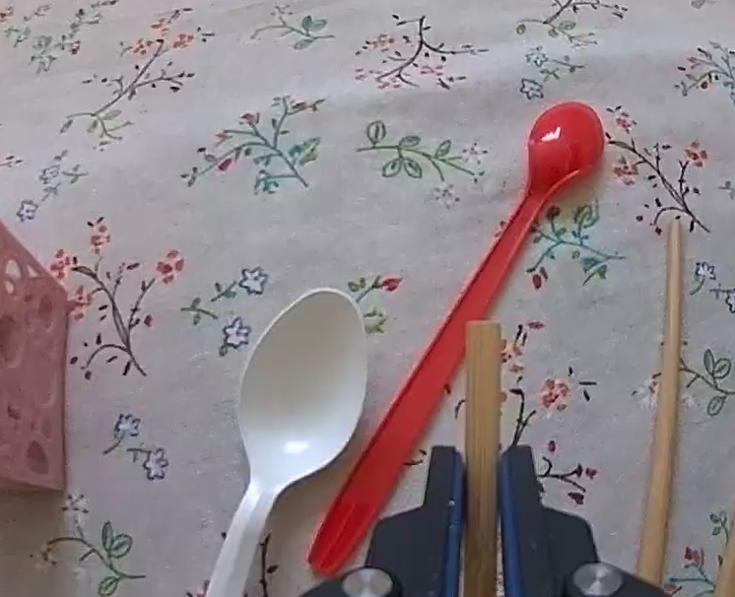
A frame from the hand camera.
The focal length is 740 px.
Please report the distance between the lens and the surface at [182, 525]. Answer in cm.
About 16.3 cm from the camera.
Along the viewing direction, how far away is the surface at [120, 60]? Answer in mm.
I'd estimate 242 mm.
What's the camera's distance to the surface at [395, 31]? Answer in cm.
24.2 cm.
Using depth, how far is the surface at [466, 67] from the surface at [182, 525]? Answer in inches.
Best guess: 7.6 in.
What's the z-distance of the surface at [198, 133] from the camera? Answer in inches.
8.6 in, roughly.
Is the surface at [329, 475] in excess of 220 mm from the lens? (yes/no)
no
